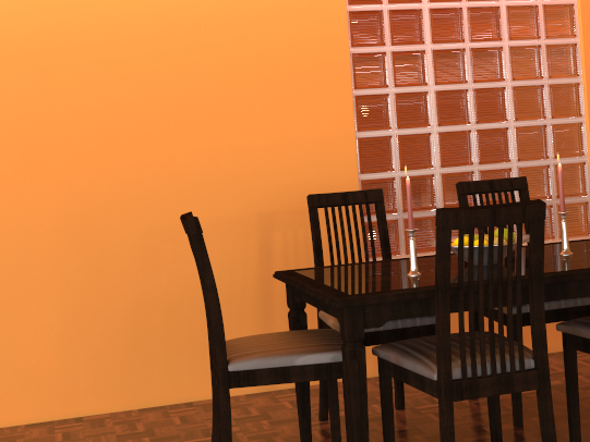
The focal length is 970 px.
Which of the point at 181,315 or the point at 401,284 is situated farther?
the point at 181,315

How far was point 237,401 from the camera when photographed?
12.6 ft

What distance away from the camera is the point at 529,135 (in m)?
4.19

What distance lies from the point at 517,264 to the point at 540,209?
147 mm

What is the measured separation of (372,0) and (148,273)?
1.45m

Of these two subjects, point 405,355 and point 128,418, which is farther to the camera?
point 128,418

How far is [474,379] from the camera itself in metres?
2.40

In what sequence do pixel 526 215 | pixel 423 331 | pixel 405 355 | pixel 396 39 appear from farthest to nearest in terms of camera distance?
pixel 396 39, pixel 423 331, pixel 405 355, pixel 526 215

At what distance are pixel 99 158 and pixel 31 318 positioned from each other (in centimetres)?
66

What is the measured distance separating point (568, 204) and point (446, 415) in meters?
2.12

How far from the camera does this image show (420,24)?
13.3ft

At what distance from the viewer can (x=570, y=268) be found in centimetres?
274

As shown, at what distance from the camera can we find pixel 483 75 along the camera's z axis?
4128mm

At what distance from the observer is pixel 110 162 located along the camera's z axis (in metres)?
3.74

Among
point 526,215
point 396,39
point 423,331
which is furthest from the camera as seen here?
point 396,39

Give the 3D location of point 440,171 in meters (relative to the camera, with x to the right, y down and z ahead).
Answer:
(0.62, -0.21, 4.11)

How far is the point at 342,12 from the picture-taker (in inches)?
155

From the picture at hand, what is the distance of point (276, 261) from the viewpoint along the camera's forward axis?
3926mm

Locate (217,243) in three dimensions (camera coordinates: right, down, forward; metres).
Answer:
(-0.31, 0.09, 3.86)

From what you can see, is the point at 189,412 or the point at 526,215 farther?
the point at 189,412

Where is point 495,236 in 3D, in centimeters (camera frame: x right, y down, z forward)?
(61, 5, 297)

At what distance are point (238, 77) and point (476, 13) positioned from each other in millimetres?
1087

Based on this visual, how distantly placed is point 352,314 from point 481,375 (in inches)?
14.0
